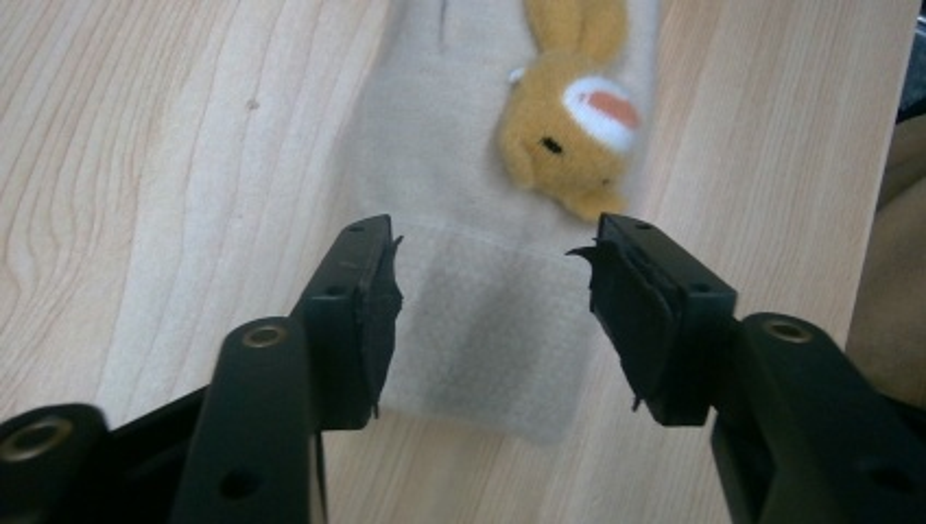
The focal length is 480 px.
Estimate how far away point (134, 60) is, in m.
0.168
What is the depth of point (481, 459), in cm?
15.8
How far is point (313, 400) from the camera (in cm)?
6.4
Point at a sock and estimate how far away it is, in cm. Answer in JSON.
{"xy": [496, 328], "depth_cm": 14.0}
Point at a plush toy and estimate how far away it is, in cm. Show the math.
Location: (571, 118)
Opposite edges: (513, 93), (639, 117)
Size in the image = √((639 - 513)² + (117 - 93)²) = 128 px
Actual size ≈ 3.4 cm
Distance from the camera = focal length × actual size / size in the image = 480 × 3.4 / 128 = 12.8 cm
